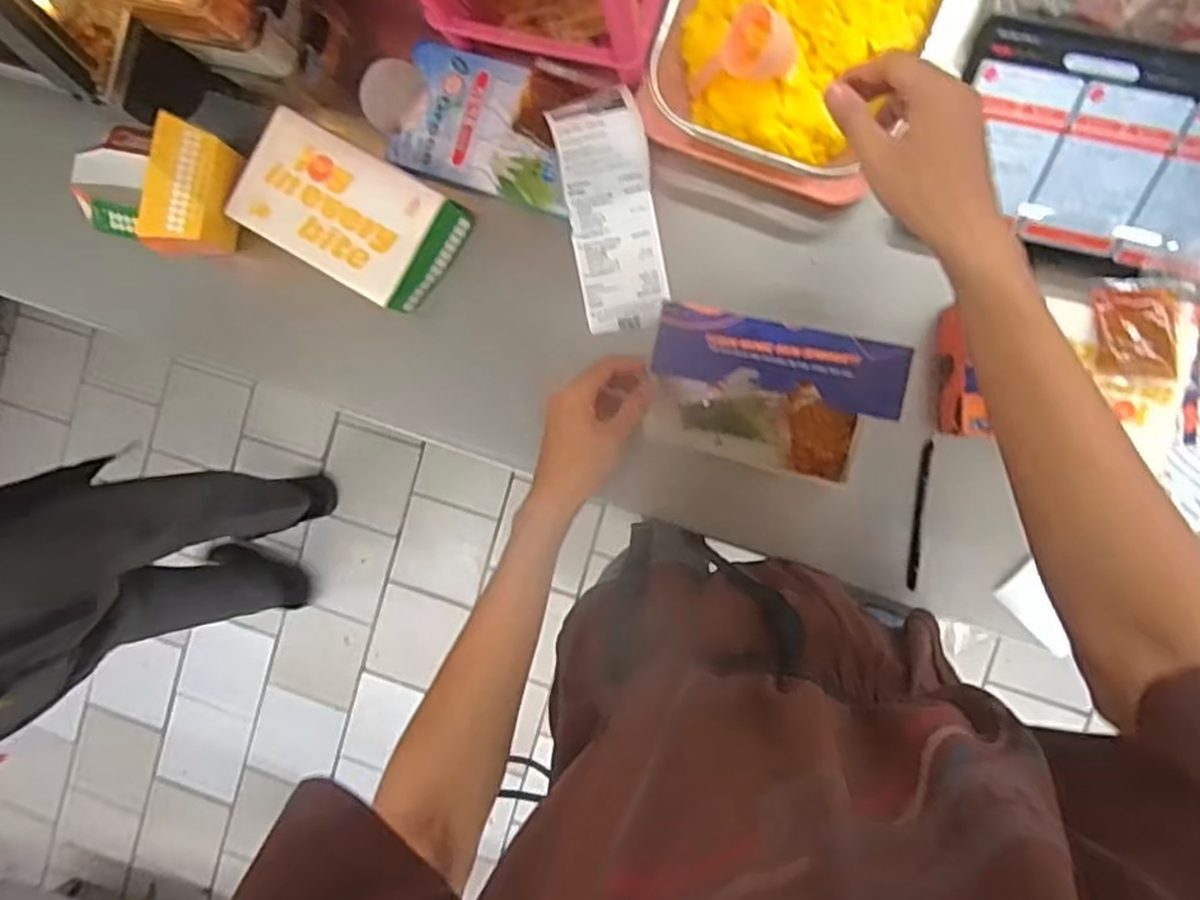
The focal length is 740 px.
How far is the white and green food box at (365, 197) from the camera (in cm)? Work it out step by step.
Edges: (250, 157), (446, 270)
Physical size: about 20.6 cm
Apparent size = sqrt((446 - 250)^2 + (270 - 157)^2) = 226 px
Depth = focal length * physical size / apparent size = 740 * 20.6 / 226 = 67.5 cm
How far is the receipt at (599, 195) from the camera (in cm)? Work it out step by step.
Edges: (590, 98), (637, 329)
Physical size: about 20.9 cm
Apparent size = sqrt((637 - 590)^2 + (329 - 98)^2) = 236 px
Depth = focal length * physical size / apparent size = 740 * 20.9 / 236 = 65.5 cm
